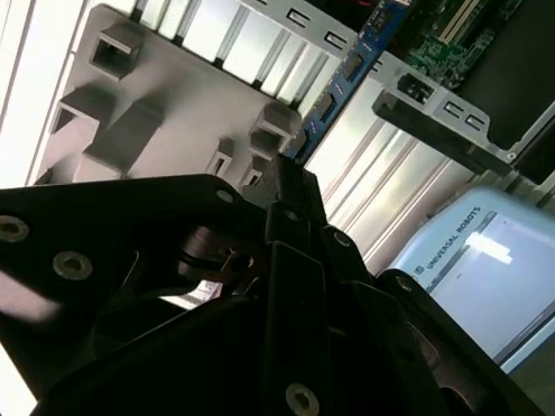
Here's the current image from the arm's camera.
Operator: Is it the spot at pixel (267,215) or the spot at pixel (229,147) that's farther from the camera?
Robot: the spot at pixel (229,147)
Operator: In this picture, how far from the camera is the spot at pixel (547,368)?
Robot: approximately 73.9 inches
Operator: depth of the spot at pixel (197,29)
Robot: approximately 15.1 inches
Operator: Depth to the spot at pixel (51,25), please.
Robot: approximately 14.9 inches
Operator: Where along the depth axis is the spot at pixel (455,83), counting from the camera?
Robot: approximately 15.4 inches
Operator: how far away is the spot at pixel (248,42) from the camera in this shot
Robot: approximately 15.3 inches
Operator: What is the true 3D distance from the spot at pixel (229,147) to the spot at pixel (547,368)?
Robot: approximately 79.0 inches
